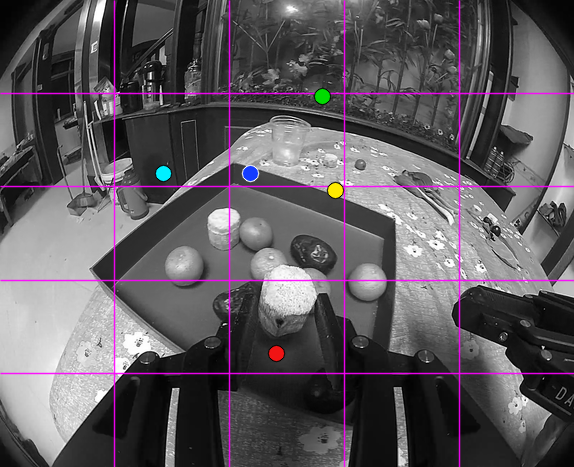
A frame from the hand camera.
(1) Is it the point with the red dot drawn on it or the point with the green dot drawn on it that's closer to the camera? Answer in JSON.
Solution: {"value": "point with the red dot drawn on it"}
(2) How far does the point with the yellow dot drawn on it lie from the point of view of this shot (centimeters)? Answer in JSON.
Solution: {"value_cm": 35.3}
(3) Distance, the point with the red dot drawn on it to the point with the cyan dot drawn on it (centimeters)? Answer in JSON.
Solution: {"value_cm": 157.8}
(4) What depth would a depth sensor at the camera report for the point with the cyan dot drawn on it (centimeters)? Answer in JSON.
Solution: {"value_cm": 133.8}
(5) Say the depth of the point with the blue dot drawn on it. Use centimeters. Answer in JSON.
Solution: {"value_cm": 29.2}
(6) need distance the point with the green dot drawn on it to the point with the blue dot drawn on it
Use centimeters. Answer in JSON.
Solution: {"value_cm": 119.9}
